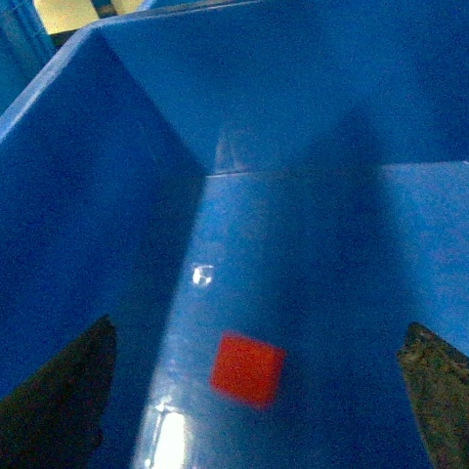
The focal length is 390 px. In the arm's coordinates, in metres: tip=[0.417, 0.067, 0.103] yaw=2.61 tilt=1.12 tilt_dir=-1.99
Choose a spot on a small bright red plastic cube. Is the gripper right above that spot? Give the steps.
Small bright red plastic cube: at (248, 363)
Where the gripper would land: (304, 433)
Gap right in the image ≈ -0.031 m
Gap up in the image ≈ 0.040 m
Image right, in the arm's axes = (cos(yaw), sin(yaw)) = (cos(2.61), sin(2.61)) = (-0.862, 0.507)
Image up, in the arm's axes = (-sin(yaw), cos(yaw)) = (-0.507, -0.862)
Move = gap right · image right + gap up · image up = -0.031 · (-0.862, 0.507) + 0.040 · (-0.507, -0.862) = (0.006, -0.050) m
New position = tip + move = (0.417, 0.067) + (0.006, -0.050) = (0.423, 0.017) m
Length of the move = √(0.006² + (-0.050)²) = 0.050 m
Lined up (within 0.02 m)? 0.050 ≥ 0.02, so no
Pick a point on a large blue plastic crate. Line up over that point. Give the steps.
Large blue plastic crate: at (318, 158)
Where the gripper would land: (304, 433)
Gap right in the image ≈ 0.037 m
Gap up in the image ≈ 0.258 m
Image right, in the arm's axes = (cos(yaw), sin(yaw)) = (cos(2.61), sin(2.61)) = (-0.862, 0.507)
Image up, in the arm's axes = (-sin(yaw), cos(yaw)) = (-0.507, -0.862)
Move = gap right · image right + gap up · image up = 0.037 · (-0.862, 0.507) + 0.258 · (-0.507, -0.862) = (-0.163, -0.204) m
New position = tip + move = (0.417, 0.067) + (-0.163, -0.204) = (0.254, -0.137) m
Length of the move = √((-0.163)² + (-0.204)²) = 0.261 m
Lined up already (within 0.02 m)? 0.261 ≥ 0.02, so no
